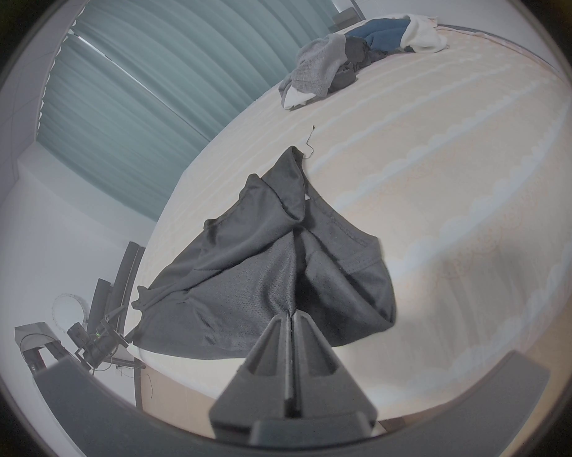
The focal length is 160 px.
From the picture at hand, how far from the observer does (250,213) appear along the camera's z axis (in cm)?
21.0

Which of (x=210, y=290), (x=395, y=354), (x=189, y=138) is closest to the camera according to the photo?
(x=395, y=354)

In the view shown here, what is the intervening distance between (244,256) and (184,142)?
5.948ft

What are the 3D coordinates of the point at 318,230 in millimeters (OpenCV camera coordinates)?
(30, 2, 143)

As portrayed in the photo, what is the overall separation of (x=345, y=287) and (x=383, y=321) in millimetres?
30

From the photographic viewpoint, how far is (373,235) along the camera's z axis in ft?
0.366

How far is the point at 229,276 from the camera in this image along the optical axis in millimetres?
161

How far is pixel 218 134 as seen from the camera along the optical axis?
1073 mm

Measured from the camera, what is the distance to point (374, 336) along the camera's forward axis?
78 millimetres

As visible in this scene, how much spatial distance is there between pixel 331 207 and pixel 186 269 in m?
0.270

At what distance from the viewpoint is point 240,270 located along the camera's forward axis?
0.154 metres

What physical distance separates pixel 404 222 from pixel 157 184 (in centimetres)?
233.9

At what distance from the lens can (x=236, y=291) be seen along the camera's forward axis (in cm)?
13.8

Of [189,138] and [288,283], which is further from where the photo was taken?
[189,138]

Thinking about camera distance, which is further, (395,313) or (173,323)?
(173,323)

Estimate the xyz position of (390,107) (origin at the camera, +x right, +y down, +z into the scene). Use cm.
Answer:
(14.1, -16.5, 16.1)

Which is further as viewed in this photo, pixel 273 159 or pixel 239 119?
pixel 239 119

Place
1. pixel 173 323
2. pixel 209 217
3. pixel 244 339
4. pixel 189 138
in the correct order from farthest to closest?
pixel 189 138 → pixel 209 217 → pixel 173 323 → pixel 244 339

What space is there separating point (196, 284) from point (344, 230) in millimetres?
206

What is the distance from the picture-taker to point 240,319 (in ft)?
0.405

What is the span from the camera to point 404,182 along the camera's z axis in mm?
113

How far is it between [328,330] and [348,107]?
30.0cm

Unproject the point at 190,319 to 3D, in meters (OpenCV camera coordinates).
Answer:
(-0.128, 0.121, 0.176)
